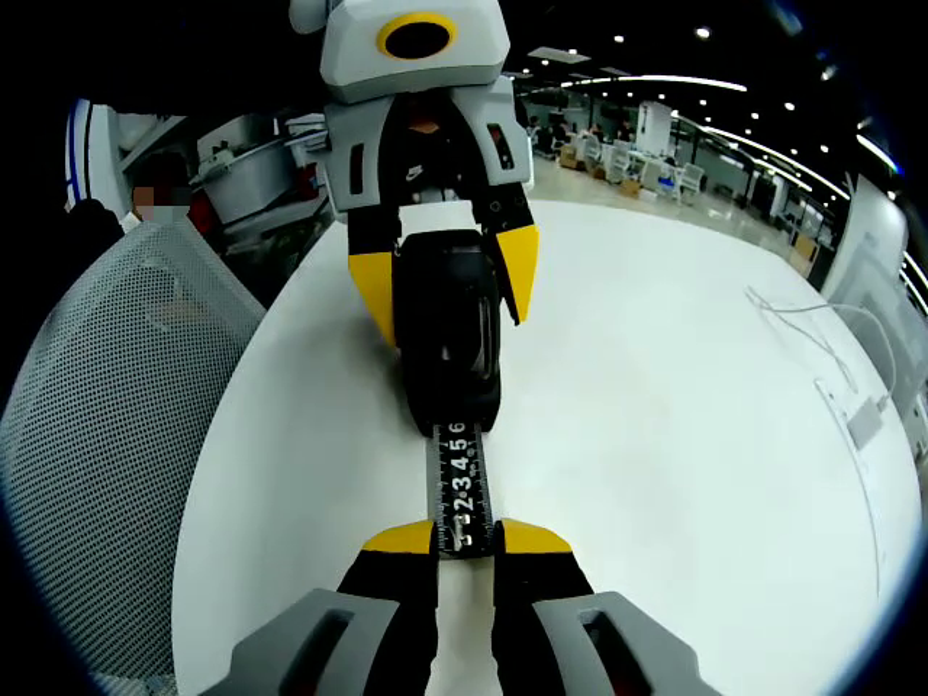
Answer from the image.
The boxy black tape measure measures 2.3 cm across.
By my estimate, the boxy black tape measure is 12.4 cm from the camera.
